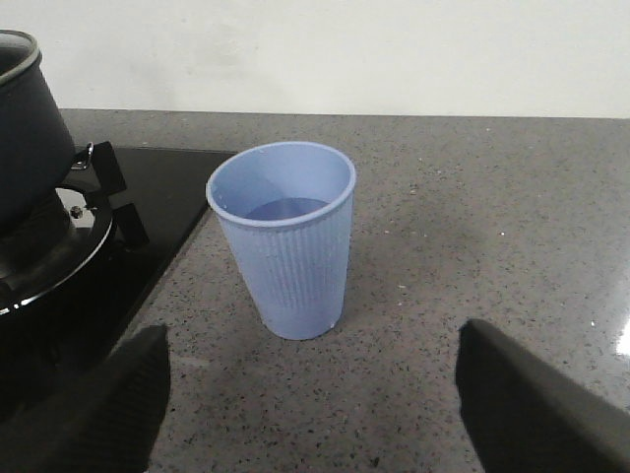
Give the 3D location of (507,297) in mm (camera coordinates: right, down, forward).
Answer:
(126, 47, 323)

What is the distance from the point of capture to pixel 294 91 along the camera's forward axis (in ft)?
1.82

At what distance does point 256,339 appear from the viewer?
313 millimetres

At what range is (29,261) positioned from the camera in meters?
0.36

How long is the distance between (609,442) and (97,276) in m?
0.37

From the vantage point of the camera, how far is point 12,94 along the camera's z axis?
0.30 metres

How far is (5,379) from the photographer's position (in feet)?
0.99

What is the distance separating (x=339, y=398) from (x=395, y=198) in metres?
0.20

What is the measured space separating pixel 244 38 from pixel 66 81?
0.25 meters

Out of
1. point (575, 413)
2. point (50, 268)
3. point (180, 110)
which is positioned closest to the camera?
point (575, 413)

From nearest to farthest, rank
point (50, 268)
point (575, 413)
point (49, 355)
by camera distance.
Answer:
point (575, 413)
point (49, 355)
point (50, 268)

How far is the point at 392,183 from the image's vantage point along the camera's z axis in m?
0.44

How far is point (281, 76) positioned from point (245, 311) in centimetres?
31.4

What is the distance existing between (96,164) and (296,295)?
0.24 m

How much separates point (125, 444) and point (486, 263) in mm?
307

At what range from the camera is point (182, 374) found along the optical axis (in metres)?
0.30

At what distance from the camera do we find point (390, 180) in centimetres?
44.4

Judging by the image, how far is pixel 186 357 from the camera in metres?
0.31

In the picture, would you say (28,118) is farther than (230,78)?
No

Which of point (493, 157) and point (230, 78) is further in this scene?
point (230, 78)

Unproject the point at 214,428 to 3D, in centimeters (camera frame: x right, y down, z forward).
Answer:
(-5.8, 11.2, 26.9)

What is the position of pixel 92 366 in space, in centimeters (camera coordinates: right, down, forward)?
(-14.2, 8.7, 30.4)
